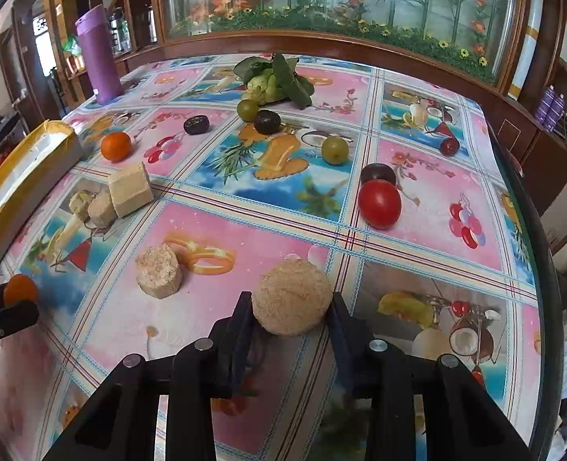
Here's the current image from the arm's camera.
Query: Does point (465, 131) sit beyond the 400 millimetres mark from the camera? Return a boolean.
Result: false
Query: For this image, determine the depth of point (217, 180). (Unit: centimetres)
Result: Somewhere near 18.4 centimetres.
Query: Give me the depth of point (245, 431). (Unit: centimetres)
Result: Roughly 8.6 centimetres from the viewpoint.
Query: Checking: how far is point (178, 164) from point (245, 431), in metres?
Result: Straight line: 0.205 metres.
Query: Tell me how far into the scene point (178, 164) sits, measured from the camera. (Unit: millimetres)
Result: About 199 millimetres from the camera.
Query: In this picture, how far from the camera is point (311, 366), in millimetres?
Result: About 107 millimetres from the camera.
